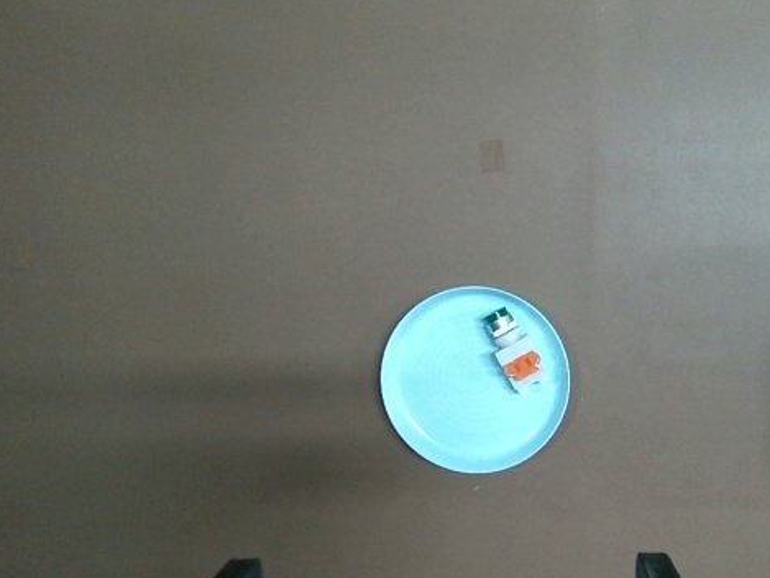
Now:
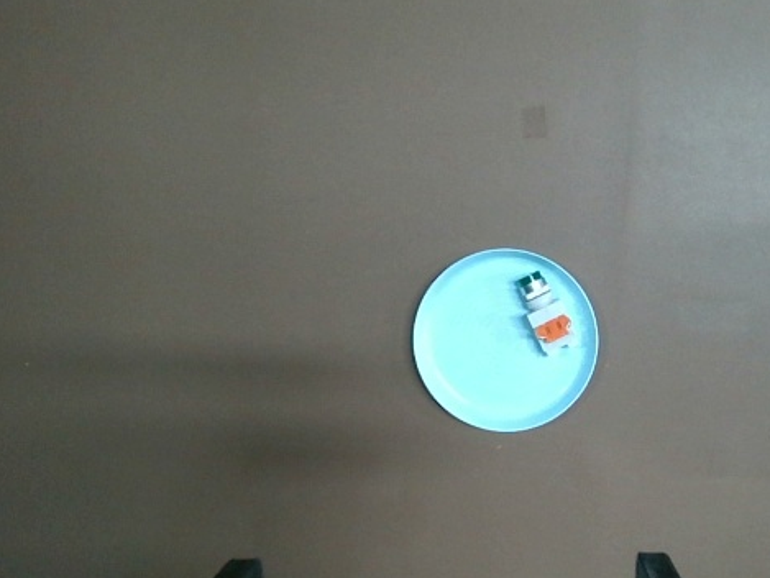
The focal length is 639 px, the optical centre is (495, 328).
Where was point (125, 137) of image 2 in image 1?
[79, 192]
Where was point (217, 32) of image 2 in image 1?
[166, 82]
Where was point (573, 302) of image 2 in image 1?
[542, 337]
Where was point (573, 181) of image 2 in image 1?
[535, 213]
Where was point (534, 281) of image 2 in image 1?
[500, 318]
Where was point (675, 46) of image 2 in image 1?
[630, 72]
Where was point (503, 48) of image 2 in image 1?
[455, 83]
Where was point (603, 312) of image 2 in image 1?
[573, 345]
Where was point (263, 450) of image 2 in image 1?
[235, 504]
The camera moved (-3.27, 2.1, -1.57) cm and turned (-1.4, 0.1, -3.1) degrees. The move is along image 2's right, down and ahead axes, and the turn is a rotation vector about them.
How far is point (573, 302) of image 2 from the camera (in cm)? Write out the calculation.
In image 1: (542, 337)
Lens distortion: small
Without the rotation = (542, 337) rotated by (1.4, -0.1, 3.1) degrees = (541, 324)
Parallax in x = 541 - 573 = -32 px
Pixels from centre = 541 - 495 = 46 px
Depth = (focal length × move right - pixels from centre × move ahead) / parallax = (639 × (-3.27) - 46 × (-1.57)) / (-32) = (-2089.53 - (-72.22)) / (-32) = -2017.31 / (-32) = 63.0 cm
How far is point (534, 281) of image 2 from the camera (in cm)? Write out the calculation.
In image 1: (500, 318)
Lens distortion: small
Without the rotation = (500, 318) rotated by (1.4, -0.1, 3.1) degrees = (500, 303)
Parallax in x = 500 - 534 = -34 px
Pixels from centre = 500 - 495 = 5 px
Depth = (focal length × move right - pixels from centre × move ahead) / parallax = (639 × (-3.27) - 5 × (-1.57)) / (-34) = (-2089.53 - (-7.85)) / (-34) = -2081.68 / (-34) = 61.2 cm
